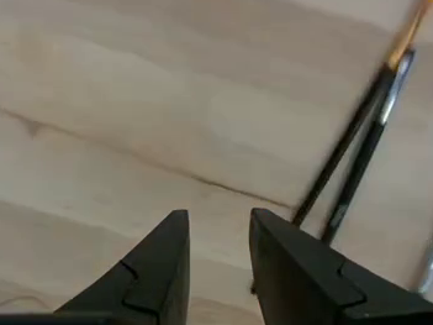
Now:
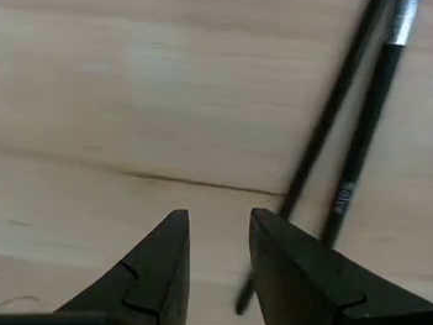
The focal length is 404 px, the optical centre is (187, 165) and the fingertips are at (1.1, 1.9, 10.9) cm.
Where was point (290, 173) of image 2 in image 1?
[304, 195]
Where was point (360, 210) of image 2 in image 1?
[347, 230]
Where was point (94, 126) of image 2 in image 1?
[176, 141]
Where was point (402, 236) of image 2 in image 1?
[374, 251]
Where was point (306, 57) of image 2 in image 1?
[322, 121]
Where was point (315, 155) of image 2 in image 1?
[322, 185]
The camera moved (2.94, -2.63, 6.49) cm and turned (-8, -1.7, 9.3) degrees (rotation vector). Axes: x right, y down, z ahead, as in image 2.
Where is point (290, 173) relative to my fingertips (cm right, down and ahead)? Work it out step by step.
In image 1: (304, 195)
Lens distortion: small
Corrected for the turn = (304, 195) rotated by (8, 1.7, -9.3) degrees = (316, 118)
Shift in y = 118 - 173 = -55 px
Pixels from centre = 118 - 165 = -47 px
Depth = (focal length * move down - pixels from centre * move ahead) / shift = (404 * (-2.63) - (-47) * 6.49) / (-55) = (-1062.52 - (-305.03)) / (-55) = -757.49 / (-55) = 13.8 cm
Right of the camera = (x - centre x) * depth / focal length = (290 - 187) * 13.8 / 404 = 3.5 cm
Down from the camera = (y - centre y) * depth / focal length = (173 - 165) * 13.8 / 404 = 0.3 cm
Offset = (right, down, depth) - fingertips = (3.5, 0.3, 13.8) - (1.1, 1.9, 10.9) = (2.4, -1.6, 2.9) cm
Is that point where the fingertips would close? no
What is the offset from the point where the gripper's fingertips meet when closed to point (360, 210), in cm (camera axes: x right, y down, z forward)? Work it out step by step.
In image 1: (347, 230)
Lens distortion: small
Corrected for the turn = (347, 230) rotated by (8, 1.7, -9.3) degrees = (364, 146)
Shift in y = 146 - 210 = -64 px
Pixels from centre = 146 - 165 = -19 px
Depth = (focal length * move down - pixels from centre * move ahead) / shift = (404 * (-2.63) - (-19) * 6.49) / (-64) = (-1062.52 - (-123.31)) / (-64) = -939.21 / (-64) = 14.7 cm
Right of the camera = (x - centre x) * depth / focal length = (360 - 187) * 14.7 / 404 = 6.3 cm
Down from the camera = (y - centre y) * depth / focal length = (210 - 165) * 14.7 / 404 = 1.6 cm
Offset = (right, down, depth) - fingertips = (6.3, 1.6, 14.7) - (1.1, 1.9, 10.9) = (5.2, -0.3, 3.8) cm
Is that point where the fingertips would close? no
